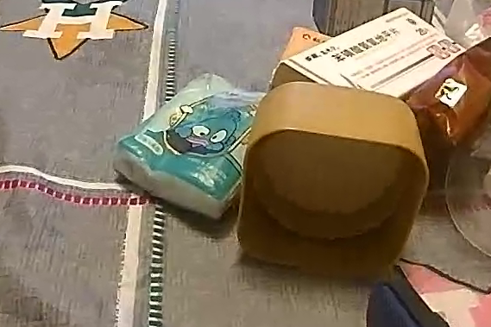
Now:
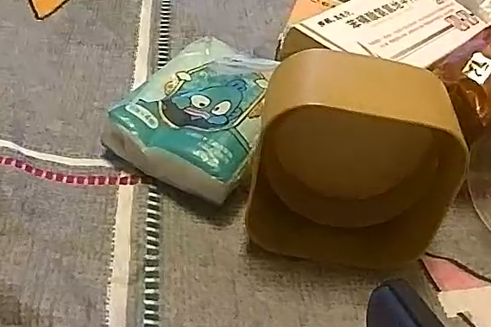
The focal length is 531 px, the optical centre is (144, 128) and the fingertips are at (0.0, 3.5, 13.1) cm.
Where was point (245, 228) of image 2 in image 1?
[238, 240]
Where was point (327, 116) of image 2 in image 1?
[303, 140]
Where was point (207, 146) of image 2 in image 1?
[205, 169]
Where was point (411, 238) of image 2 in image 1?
[385, 246]
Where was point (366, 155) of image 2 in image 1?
[343, 174]
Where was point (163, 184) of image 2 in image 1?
[167, 203]
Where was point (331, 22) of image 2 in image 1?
[318, 56]
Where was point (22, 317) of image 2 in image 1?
[44, 314]
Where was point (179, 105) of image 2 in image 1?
[182, 135]
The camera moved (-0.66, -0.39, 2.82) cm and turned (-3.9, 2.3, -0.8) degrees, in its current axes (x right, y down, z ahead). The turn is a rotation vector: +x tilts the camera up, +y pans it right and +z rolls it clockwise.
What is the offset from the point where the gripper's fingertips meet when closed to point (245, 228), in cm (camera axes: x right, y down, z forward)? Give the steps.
Same point in image 1: (238, 240)
Lens distortion: small
With the camera's turn undone = (238, 240) rotated by (3.9, -2.3, 0.8) degrees = (214, 203)
Disparity in x = 214 − 245 = -31 px
Pixels from centre = 214 − 144 = 70 px
Depth = (focal length × move right − pixels from centre × move ahead) ÷ disparity = (531 × (-0.66) − 70 × 2.82) ÷ (-31) = (-350.46 − 197.4) ÷ (-31) = -547.86 ÷ (-31) = 17.7 cm
Right of the camera = (x − centre x) × depth ÷ focal length = (245 − 144) × 17.7 ÷ 531 = 3.4 cm
Down from the camera = (y − centre y) × depth ÷ focal length = (228 − 128) × 17.7 ÷ 531 = 3.3 cm
Offset = (right, down, depth) − fingertips = (3.4, 3.3, 17.7) − (0.0, 3.5, 13.1) = (3.4, -0.2, 4.6) cm
Between the fingers? no
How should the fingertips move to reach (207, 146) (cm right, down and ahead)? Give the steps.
Same point in image 1: (205, 169)
Lens distortion: small
With the camera's turn undone = (205, 169) rotated by (3.9, -2.3, 0.8) degrees = (183, 133)
Disparity in x = 183 − 207 = -24 px
Pixels from centre = 183 − 144 = 39 px
Depth = (focal length × move right − pixels from centre × move ahead) ÷ disparity = (531 × (-0.66) − 39 × 2.82) ÷ (-24) = (-350.46 − 109.98) ÷ (-24) = -460.44 ÷ (-24) = 19.2 cm
Right of the camera = (x − centre x) × depth ÷ focal length = (207 − 144) × 19.2 ÷ 531 = 2.3 cm
Down from the camera = (y − centre y) × depth ÷ focal length = (146 − 128) × 19.2 ÷ 531 = 0.7 cm
Offset = (right, down, depth) − fingertips = (2.3, 0.7, 19.2) − (0.0, 3.5, 13.1) = (2.3, -2.8, 6.1) cm
Between the fingers? no
